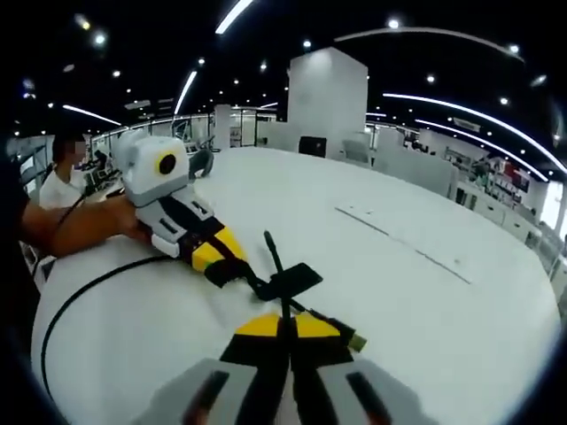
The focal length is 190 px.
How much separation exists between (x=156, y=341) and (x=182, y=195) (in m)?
0.161

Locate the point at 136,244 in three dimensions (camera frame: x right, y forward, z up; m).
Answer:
(-0.218, 0.210, -0.030)

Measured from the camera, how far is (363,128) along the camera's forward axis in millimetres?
2745

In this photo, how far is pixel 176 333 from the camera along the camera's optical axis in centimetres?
11.3

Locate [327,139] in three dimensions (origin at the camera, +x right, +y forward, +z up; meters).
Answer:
(0.625, 2.525, 1.262)

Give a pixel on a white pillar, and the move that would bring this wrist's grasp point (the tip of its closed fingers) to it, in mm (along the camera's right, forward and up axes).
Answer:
(326,102), offset (602, 2176, 1875)

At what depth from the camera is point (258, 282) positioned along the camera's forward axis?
0.564 ft

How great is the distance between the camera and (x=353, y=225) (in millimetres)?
297

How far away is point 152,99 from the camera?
3.557 metres

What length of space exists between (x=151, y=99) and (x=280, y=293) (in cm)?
644.2

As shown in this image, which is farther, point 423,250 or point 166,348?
point 423,250

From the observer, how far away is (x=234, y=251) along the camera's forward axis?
176 mm

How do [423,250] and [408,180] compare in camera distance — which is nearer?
[423,250]

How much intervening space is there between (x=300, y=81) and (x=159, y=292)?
347.7 centimetres

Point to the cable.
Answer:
[66,305]

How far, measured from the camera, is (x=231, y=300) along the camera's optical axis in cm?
15.3

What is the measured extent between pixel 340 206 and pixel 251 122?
593.8 centimetres

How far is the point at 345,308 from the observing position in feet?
0.493

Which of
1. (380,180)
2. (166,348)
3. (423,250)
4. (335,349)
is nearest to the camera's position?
(335,349)
